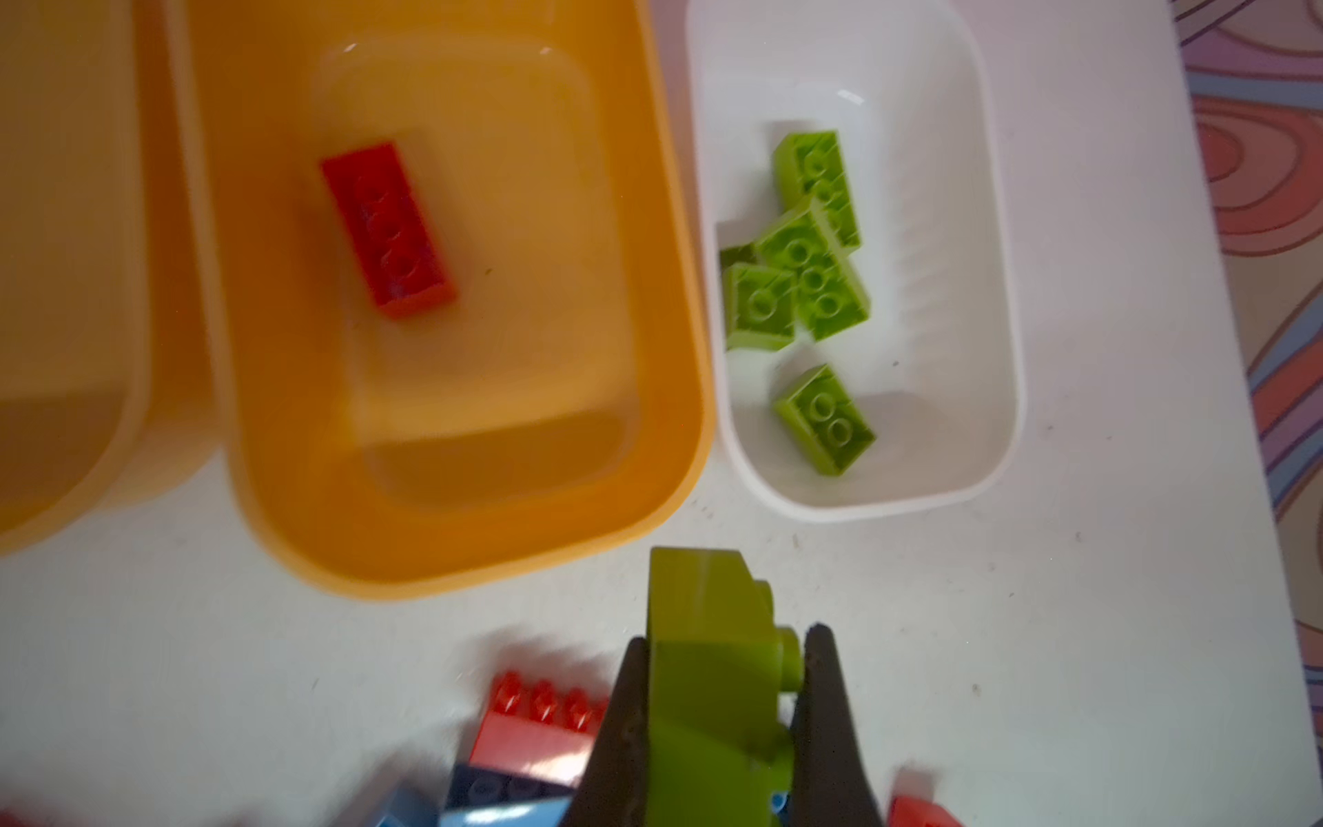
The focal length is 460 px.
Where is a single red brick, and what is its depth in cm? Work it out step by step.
Pixel: (386, 229)
Endpoints: (352, 244), (422, 216)
Size in the image = sqrt((422 - 352)**2 + (244 - 216)**2) = 75 px
Physical size ~ 3.0 cm
Depth = focal length * physical size / size in the image = 460 * 3.0 / 75 = 18.4 cm
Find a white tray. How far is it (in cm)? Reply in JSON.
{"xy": [924, 180], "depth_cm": 27.2}
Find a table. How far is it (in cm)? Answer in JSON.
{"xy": [1073, 608], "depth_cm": 31.2}
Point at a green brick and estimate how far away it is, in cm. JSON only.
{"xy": [708, 595], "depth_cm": 7.9}
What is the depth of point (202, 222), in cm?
14.6
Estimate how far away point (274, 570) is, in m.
0.200
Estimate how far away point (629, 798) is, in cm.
6.1
